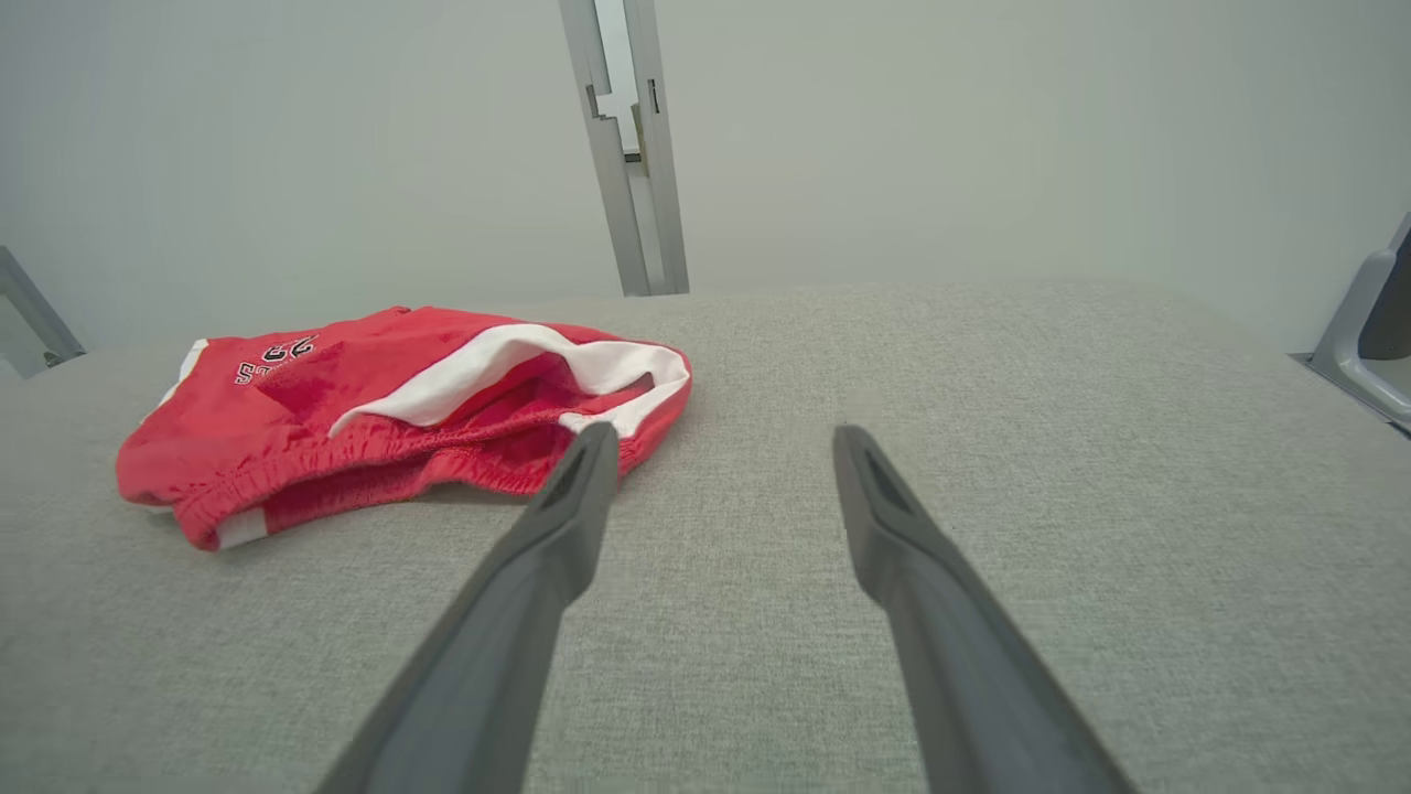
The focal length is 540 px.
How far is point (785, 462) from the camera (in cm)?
25.4
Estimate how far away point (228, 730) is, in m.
0.179
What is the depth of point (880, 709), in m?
0.167
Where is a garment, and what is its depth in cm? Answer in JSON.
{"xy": [321, 455], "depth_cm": 23.8}
